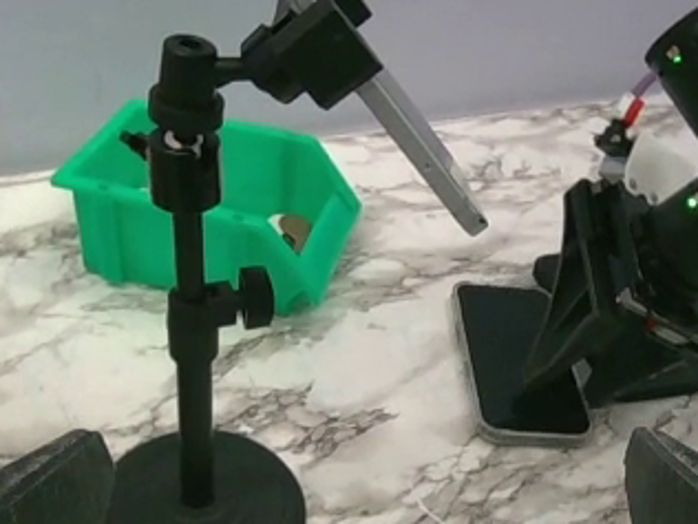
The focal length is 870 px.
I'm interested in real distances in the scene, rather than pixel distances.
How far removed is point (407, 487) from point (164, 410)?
0.498 ft

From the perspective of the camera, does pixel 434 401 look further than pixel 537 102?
No

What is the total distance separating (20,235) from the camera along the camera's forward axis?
2.115ft

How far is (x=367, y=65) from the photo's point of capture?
0.876 ft

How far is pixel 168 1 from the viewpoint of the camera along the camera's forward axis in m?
0.690

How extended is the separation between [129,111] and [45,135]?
108mm

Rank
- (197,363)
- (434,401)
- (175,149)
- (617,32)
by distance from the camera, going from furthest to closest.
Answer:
(617,32) → (434,401) → (197,363) → (175,149)

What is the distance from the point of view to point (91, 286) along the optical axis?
604 millimetres

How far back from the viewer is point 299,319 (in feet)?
1.957

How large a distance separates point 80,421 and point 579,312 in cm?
29.7

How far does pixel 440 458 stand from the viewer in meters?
0.504

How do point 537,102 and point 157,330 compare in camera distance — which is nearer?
point 157,330

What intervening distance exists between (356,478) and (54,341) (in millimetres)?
216

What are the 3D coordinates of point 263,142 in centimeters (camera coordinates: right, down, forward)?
(-6.0, -8.5, 64.1)

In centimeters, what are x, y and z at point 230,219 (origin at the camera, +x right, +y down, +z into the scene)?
(-7.2, -2.5, 54.7)

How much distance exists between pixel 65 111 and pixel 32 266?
0.149m

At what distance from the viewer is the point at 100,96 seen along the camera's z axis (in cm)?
71.0

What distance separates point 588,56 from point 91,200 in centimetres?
56.1

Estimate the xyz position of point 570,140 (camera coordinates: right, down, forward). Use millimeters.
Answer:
(218, -118, 849)

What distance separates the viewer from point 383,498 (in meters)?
0.477

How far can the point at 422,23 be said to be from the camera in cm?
79.7

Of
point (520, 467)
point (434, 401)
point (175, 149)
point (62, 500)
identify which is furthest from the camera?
point (434, 401)

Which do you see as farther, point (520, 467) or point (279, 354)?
point (279, 354)
